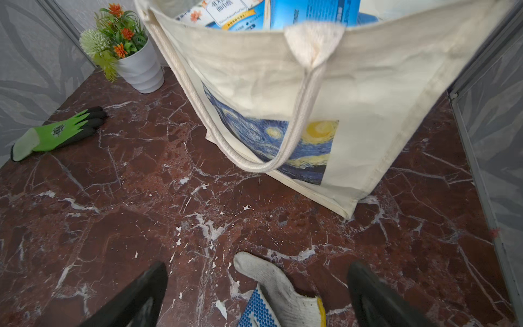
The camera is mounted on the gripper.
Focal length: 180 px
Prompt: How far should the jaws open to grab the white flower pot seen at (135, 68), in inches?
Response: About 4.3 inches.

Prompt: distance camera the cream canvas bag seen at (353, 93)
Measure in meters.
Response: About 0.157 meters.

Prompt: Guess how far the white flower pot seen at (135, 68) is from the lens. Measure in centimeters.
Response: About 49.9 centimeters.

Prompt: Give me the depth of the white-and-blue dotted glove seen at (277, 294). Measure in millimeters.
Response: About 288 millimeters.

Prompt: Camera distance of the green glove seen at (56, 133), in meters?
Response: About 0.517 meters.

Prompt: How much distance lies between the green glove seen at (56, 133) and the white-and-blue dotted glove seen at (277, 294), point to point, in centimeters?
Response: About 69.4 centimeters.

